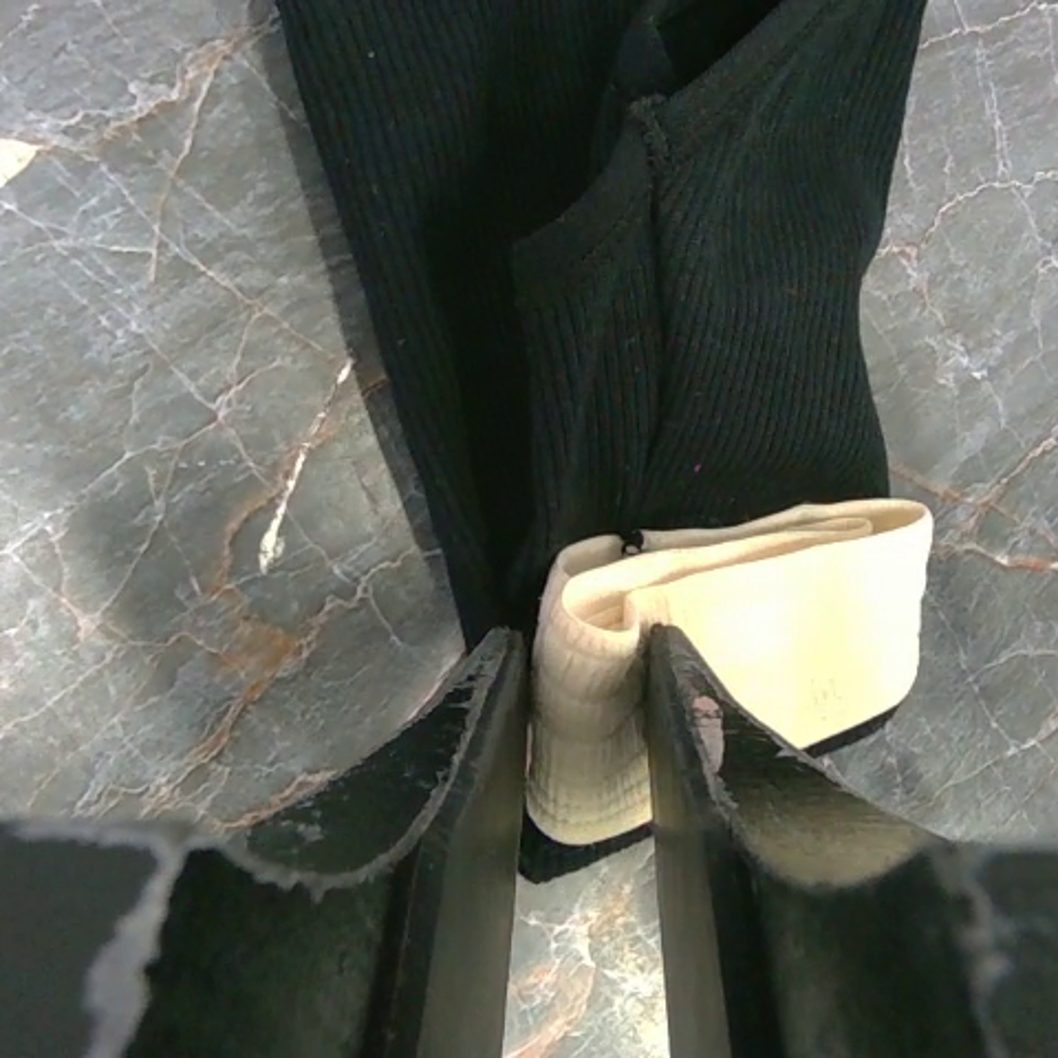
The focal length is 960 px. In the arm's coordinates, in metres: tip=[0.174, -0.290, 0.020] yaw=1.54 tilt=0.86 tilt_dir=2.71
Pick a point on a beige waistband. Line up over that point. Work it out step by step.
Beige waistband: pixel (772, 618)
Where the gripper would land: (584, 650)
Offset right in the image ≈ 0.028 m
Offset up in the image ≈ 0.005 m
Image right, in the arm's axes = (cos(yaw), sin(yaw)) = (cos(1.54), sin(1.54)) = (0.031, 1.000)
Image up, in the arm's axes = (-sin(yaw), cos(yaw)) = (-1.000, 0.031)
Move = offset right * image right + offset up * image up = 0.028 * (0.031, 1.000) + 0.005 * (-1.000, 0.031) = (-0.004, 0.028) m
Target = tip + move = (0.174, -0.290) + (-0.004, 0.028) = (0.170, -0.262) m
Distance to move = sqrt((-0.004)^2 + 0.028^2) = 0.028 m
Already lined up (within 0.02 m)? 0.028 >= 0.02, so no
